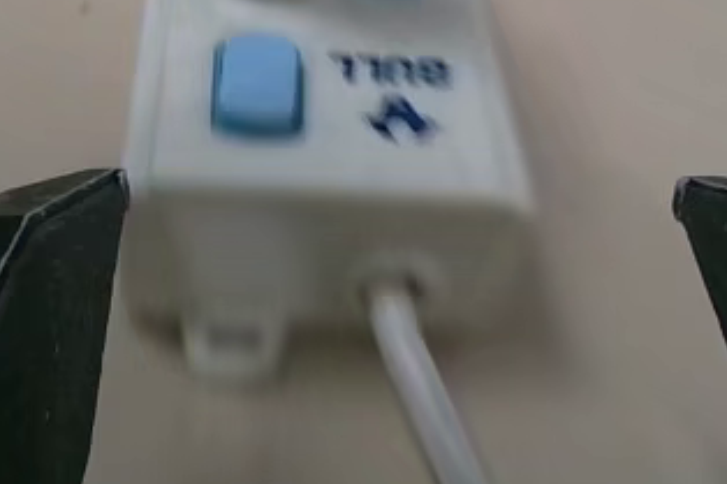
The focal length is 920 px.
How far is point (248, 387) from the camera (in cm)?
13.5
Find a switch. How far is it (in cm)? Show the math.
Location: (258, 66)
Edges: (214, 85), (302, 85)
Span in pixels = 302 - 214 = 88 px
Physical span ≈ 1.2 cm
Distance = focal length · physical span / span in pixels = 920 · 1.2 / 88 = 12.5 cm
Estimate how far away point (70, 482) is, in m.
0.079
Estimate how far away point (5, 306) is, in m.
0.067
